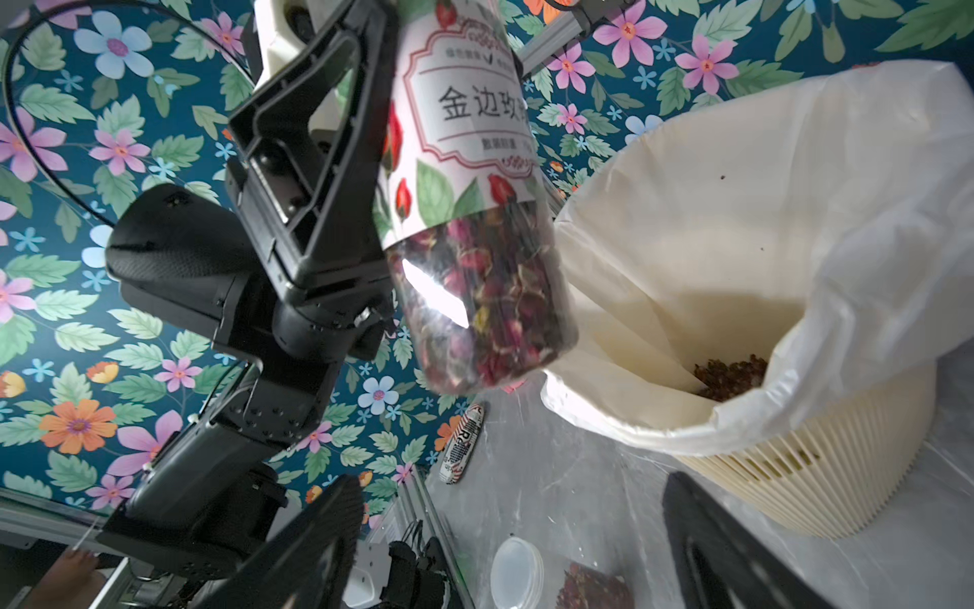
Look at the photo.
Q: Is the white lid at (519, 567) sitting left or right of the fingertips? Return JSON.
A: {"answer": "right"}
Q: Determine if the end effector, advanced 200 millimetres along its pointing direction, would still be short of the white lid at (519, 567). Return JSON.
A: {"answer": false}
